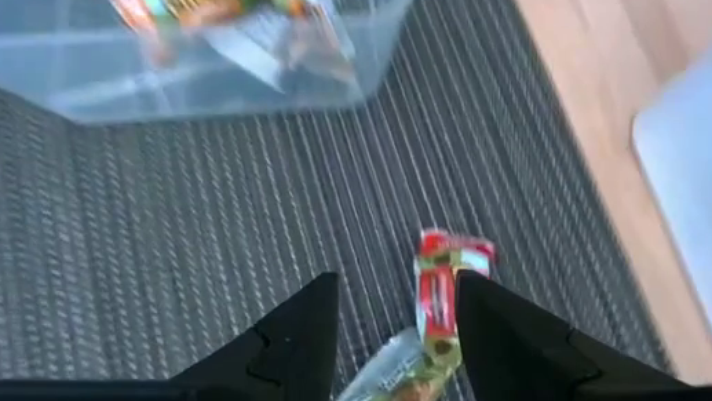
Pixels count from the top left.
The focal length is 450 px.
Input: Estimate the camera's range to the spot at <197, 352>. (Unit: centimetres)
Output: approximately 21.3 centimetres
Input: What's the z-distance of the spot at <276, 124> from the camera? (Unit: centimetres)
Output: approximately 24.3 centimetres
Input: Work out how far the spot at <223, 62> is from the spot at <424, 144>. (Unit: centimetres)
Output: approximately 10.8 centimetres
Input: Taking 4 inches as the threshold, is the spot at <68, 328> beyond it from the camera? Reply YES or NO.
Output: YES
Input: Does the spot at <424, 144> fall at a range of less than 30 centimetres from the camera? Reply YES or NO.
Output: YES
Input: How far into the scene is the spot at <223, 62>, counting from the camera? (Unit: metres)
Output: approximately 0.195 metres
